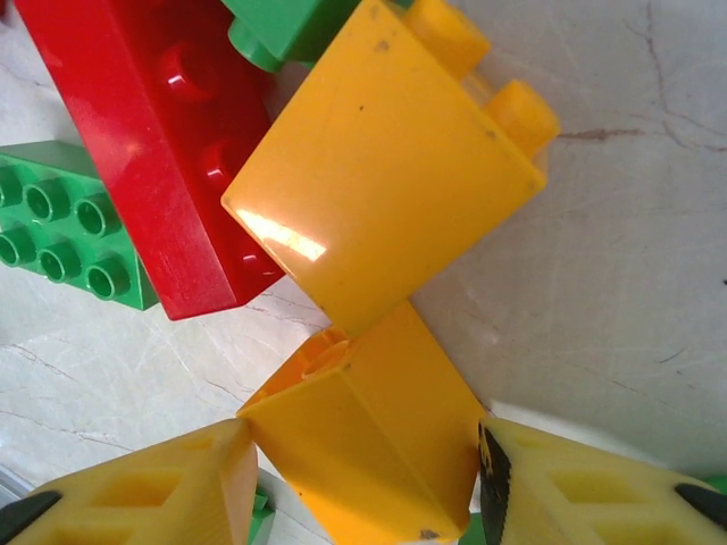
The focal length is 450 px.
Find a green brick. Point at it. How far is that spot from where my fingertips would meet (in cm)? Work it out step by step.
Where the fingertips would meet: pixel (365, 442), depth ≈ 9.3 cm
Green brick: pixel (61, 229), depth ≈ 10.9 cm
Ahead = object depth - fingertip depth = 10.9 - 9.3 = 1.6 cm
Right of the fingertips ≈ -7.5 cm
Down from the fingertips ≈ -4.6 cm
Total distance = sqrt(ahead^2 + right^2 + down^2) = sqrt(1.6^2 + (-7.5)^2 + (-4.6)^2) = 8.9 cm
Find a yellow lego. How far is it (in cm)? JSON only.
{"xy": [365, 420], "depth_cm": 7.7}
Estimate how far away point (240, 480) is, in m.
0.080
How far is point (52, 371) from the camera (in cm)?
17.3
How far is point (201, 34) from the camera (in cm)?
7.7
